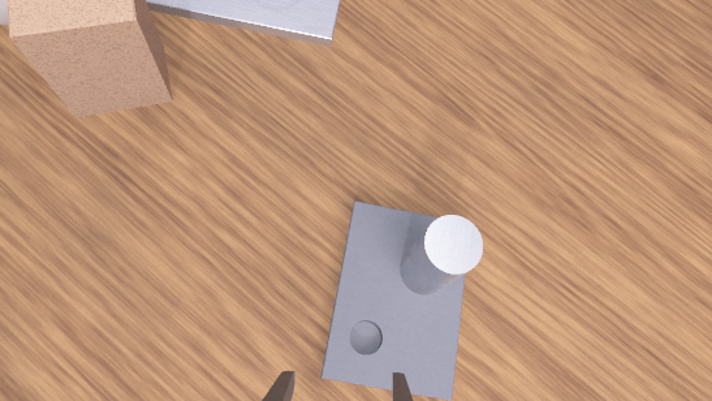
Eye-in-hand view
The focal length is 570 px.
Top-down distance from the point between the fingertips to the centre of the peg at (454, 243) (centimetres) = 7 centimetres
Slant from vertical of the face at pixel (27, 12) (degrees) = 90 deg
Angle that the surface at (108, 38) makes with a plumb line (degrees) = 0 deg
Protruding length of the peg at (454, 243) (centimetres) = 6 centimetres
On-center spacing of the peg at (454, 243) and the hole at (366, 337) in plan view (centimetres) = 4 centimetres
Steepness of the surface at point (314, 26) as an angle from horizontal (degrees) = 0 deg
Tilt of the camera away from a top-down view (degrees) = 18 deg
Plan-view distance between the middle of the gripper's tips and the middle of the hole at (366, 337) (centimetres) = 3 centimetres
